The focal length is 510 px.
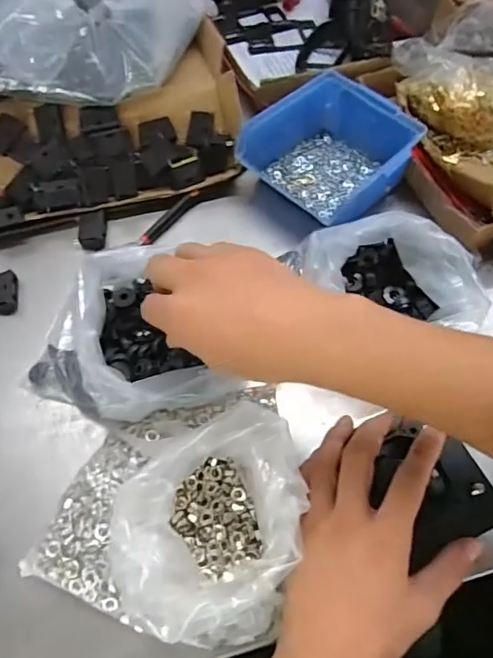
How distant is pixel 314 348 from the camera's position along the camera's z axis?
0.273m

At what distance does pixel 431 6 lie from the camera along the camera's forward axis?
552 millimetres

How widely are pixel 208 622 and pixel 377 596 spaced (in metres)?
0.096

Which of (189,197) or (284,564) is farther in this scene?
(189,197)

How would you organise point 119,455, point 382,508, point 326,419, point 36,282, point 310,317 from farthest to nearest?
point 36,282
point 326,419
point 119,455
point 382,508
point 310,317

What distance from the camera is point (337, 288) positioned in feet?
1.309

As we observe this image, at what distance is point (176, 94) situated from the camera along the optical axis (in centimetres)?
48.9

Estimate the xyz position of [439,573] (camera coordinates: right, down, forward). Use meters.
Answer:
(0.117, 0.148, 0.308)

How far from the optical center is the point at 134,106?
19.03 inches

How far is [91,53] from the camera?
1.458 ft

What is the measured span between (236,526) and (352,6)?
578 millimetres

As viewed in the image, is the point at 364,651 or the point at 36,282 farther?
the point at 36,282

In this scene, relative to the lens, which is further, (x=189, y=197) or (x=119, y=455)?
(x=189, y=197)

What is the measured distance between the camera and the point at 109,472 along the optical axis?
35.4 centimetres

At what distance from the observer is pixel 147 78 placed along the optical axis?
1.502 feet

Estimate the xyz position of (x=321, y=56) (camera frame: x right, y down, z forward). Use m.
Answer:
(0.089, -0.325, 0.606)

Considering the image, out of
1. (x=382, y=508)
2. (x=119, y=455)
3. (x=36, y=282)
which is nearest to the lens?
(x=382, y=508)

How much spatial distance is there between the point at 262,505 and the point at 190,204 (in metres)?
0.295

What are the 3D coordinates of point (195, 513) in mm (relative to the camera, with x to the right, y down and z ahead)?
(-35, 127, 350)

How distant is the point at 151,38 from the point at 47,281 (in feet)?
0.761

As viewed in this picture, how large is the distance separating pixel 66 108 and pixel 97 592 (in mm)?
413

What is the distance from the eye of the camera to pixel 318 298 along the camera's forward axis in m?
0.267

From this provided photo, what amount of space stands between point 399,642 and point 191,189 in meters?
0.399
